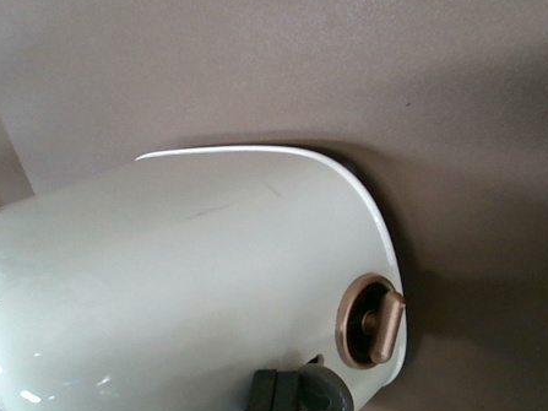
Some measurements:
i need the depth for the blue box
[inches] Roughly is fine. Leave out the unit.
no blue box in view
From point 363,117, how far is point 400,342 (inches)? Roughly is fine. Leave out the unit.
4
